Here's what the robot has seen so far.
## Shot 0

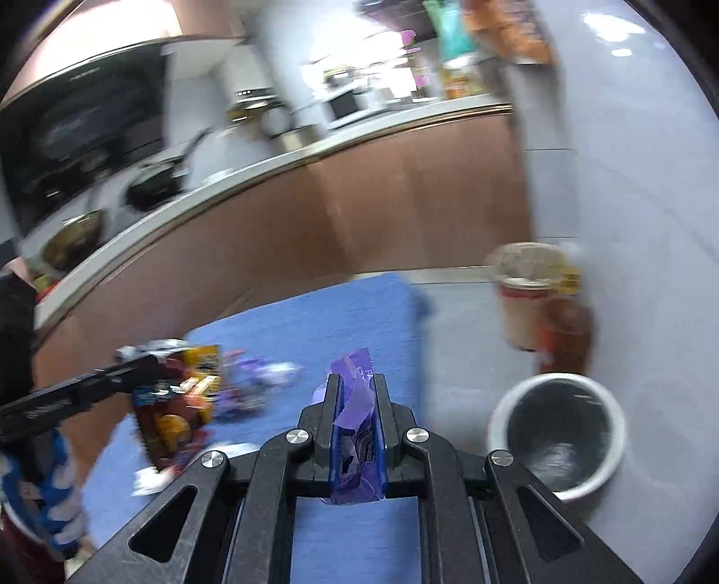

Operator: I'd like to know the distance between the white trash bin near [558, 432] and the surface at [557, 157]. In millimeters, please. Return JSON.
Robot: {"value_mm": 745}
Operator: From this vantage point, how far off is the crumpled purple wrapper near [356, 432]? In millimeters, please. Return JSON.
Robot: {"value_mm": 88}
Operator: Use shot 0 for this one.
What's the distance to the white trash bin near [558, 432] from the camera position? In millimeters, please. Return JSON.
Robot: {"value_mm": 428}
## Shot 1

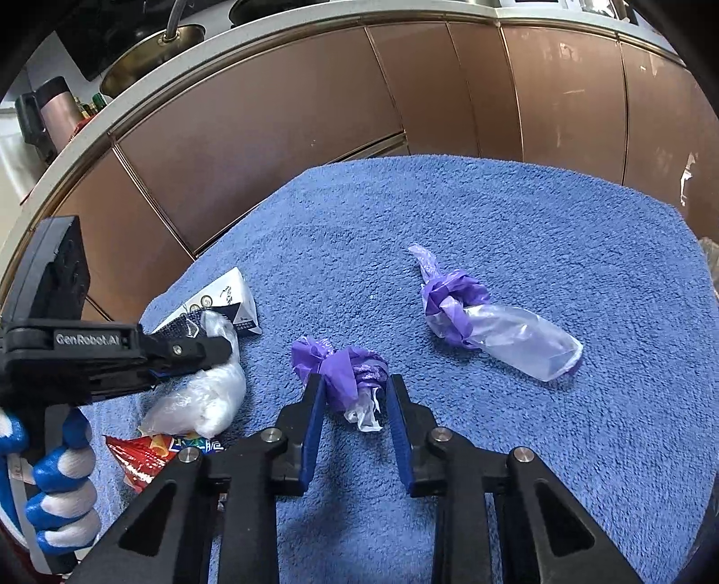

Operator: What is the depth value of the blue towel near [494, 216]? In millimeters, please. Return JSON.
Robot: {"value_mm": 201}
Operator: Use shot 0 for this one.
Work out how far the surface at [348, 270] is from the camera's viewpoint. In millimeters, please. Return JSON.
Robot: {"value_mm": 1416}
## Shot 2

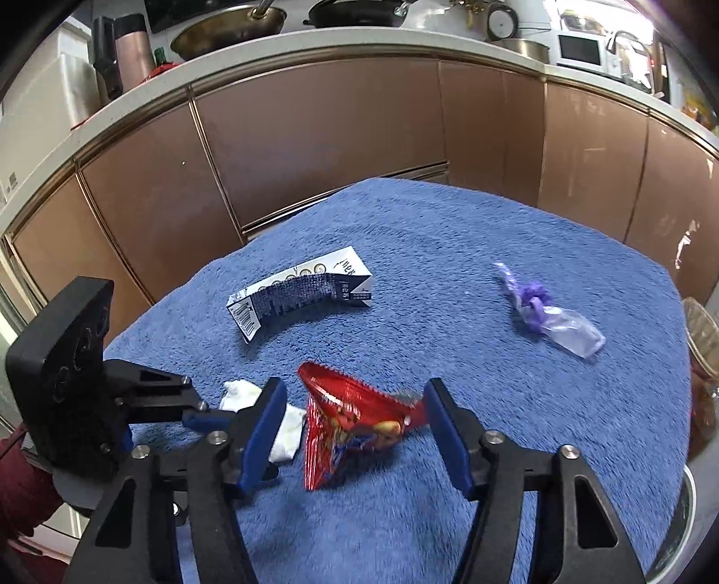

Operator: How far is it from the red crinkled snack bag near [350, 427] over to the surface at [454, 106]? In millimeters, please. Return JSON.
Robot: {"value_mm": 784}
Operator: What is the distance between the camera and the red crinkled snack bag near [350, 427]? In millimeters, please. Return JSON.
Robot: {"value_mm": 119}
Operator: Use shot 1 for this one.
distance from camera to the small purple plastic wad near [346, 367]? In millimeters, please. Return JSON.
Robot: {"value_mm": 124}
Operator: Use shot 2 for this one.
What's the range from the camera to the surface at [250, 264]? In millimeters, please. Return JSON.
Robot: {"value_mm": 338}
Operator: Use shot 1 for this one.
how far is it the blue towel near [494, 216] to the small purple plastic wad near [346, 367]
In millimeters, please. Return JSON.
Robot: {"value_mm": 178}
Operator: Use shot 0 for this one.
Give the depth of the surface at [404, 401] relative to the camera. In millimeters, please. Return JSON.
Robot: {"value_mm": 278}
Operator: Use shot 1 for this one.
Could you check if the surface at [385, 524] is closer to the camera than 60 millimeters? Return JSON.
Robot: {"value": false}
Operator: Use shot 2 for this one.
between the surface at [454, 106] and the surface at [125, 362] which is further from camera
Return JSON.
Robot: {"value": "surface at [454, 106]"}
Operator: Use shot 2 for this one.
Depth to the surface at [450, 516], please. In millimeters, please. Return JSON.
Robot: {"value_mm": 121}
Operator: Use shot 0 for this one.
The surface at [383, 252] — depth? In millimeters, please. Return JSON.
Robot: {"value_mm": 1314}
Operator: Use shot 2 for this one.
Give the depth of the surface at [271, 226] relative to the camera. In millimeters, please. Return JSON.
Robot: {"value_mm": 551}
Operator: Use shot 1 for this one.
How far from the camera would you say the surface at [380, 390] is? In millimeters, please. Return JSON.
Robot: {"value_mm": 127}
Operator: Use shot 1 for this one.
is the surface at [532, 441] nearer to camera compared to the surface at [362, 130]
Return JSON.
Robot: {"value": true}
